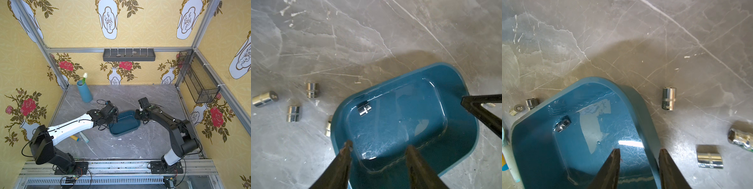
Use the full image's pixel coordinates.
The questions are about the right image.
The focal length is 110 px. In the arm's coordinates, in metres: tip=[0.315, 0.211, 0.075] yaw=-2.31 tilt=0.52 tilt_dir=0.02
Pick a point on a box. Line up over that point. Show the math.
Box: at (589, 137)
Going straight down, the gripper lands at: (653, 125)
Offset right in the picture: about -0.117 m
Offset up in the picture: about -0.036 m
Picture right, in the arm's axes = (cos(yaw), sin(yaw)) = (cos(-2.31), sin(-2.31)) = (-0.674, -0.739)
Picture up, in the arm's axes = (-sin(yaw), cos(yaw)) = (0.739, -0.674)
Move = offset right * picture right + offset up * picture up = -0.117 * (-0.674, -0.739) + (-0.036) * (0.739, -0.674) = (0.052, 0.111) m
Target = tip + move = (0.315, 0.211) + (0.052, 0.111) = (0.367, 0.322) m
Distance to move = sqrt(0.052^2 + 0.111^2) = 0.123 m
Lined up before moving (within 0.02 m)? 0.123 >= 0.02, so no
